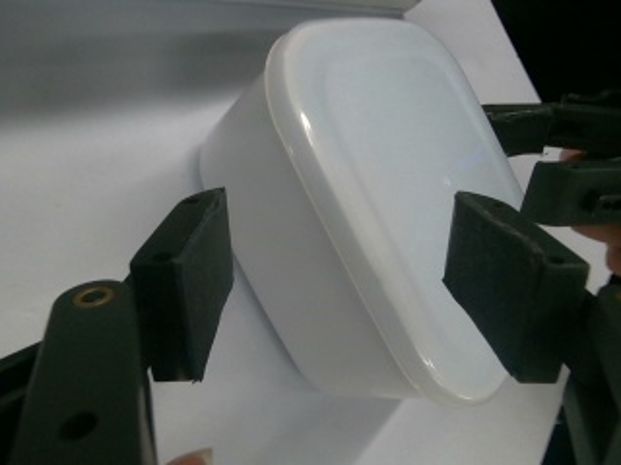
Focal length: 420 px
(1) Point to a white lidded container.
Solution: column 367, row 194
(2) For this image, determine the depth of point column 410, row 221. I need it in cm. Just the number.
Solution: 12.3
